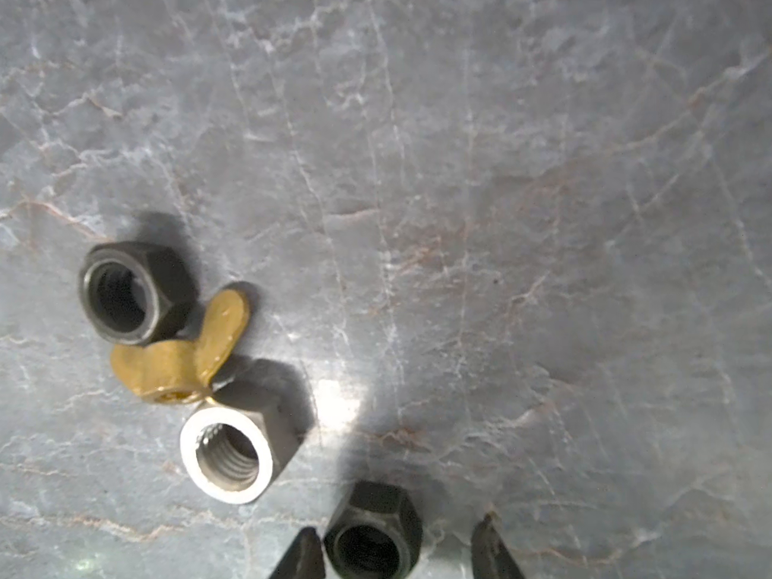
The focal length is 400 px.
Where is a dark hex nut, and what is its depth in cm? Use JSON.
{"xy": [380, 507], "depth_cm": 9.3}
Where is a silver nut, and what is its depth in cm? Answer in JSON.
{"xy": [225, 462], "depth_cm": 10.1}
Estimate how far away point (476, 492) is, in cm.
9.8
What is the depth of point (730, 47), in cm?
7.0
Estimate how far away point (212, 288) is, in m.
0.098
